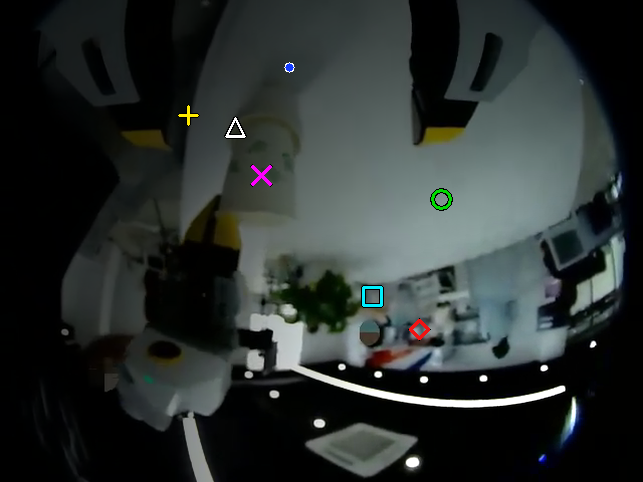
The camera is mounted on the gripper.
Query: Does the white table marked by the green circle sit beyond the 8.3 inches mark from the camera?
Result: Yes
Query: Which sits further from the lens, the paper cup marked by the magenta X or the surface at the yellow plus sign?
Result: I think the surface at the yellow plus sign.
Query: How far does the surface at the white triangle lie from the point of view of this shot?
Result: Roughly 6.9 inches from the viewpoint.
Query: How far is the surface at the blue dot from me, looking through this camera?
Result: Roughly 7.8 inches.
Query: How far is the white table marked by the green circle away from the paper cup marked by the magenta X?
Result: My estimate is 17.5 inches.
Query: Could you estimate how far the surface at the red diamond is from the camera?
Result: It's about 161.3 inches away.
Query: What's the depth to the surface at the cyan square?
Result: It's 57.5 inches away.
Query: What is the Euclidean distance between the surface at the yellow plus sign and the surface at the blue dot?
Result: About 6.9 inches, straight-line.
